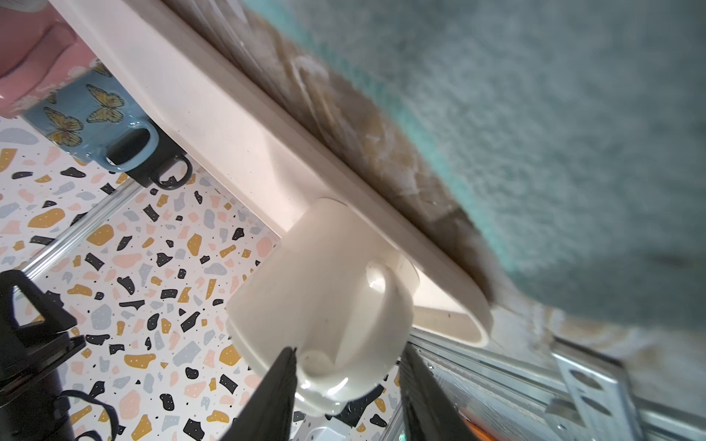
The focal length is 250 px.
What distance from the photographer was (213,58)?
95 millimetres

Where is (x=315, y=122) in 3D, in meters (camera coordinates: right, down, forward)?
(-0.012, -0.035, 0.096)

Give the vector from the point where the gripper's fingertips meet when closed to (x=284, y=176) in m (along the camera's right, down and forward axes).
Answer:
(-0.042, -0.077, 0.075)

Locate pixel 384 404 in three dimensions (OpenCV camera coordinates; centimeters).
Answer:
(11.2, 52.3, 74.0)

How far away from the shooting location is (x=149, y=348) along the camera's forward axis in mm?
692

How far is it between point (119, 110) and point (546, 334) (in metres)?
0.500

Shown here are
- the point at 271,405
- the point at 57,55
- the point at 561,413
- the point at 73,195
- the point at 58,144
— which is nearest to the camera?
the point at 271,405

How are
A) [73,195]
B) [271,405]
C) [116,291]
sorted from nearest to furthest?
[271,405] → [73,195] → [116,291]

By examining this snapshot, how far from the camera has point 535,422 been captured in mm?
200

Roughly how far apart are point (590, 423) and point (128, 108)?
53.5 centimetres

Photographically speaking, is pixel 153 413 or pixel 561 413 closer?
pixel 561 413

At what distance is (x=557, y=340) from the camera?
0.097m

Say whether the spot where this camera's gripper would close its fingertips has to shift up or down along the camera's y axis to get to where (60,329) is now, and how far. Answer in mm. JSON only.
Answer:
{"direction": "down", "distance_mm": 64}

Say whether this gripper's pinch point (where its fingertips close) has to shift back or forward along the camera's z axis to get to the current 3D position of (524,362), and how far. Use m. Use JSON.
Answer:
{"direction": "forward", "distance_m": 0.043}

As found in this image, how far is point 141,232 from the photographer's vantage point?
29.46 inches

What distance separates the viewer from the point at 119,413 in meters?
0.651

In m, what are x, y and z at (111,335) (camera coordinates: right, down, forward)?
(-0.650, 0.303, 0.684)

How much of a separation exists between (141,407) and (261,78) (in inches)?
36.50

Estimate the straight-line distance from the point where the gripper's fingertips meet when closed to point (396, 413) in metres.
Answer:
0.811

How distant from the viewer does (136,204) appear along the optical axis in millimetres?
762

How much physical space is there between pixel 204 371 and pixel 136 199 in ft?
1.724

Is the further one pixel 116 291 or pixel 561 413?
pixel 116 291

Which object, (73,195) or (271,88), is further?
(73,195)

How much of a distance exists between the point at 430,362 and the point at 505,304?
0.311 meters

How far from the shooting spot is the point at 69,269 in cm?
69.5

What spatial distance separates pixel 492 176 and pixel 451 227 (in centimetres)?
4.9

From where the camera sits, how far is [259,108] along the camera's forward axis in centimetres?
9.3
